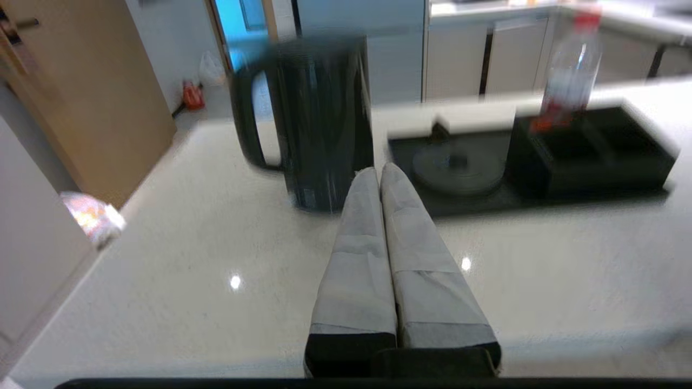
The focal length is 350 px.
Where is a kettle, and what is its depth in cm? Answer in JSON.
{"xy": [318, 118], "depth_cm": 43.0}
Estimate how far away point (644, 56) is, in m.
1.37
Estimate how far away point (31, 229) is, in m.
1.46
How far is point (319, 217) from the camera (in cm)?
50.9
